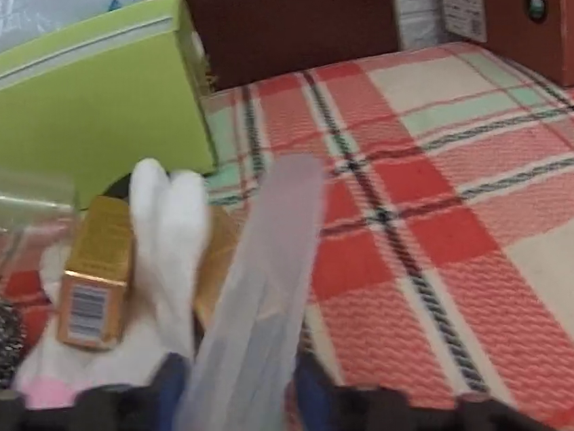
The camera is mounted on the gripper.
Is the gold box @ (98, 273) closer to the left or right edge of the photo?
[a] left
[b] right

a

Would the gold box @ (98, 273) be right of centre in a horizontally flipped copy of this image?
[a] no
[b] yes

b

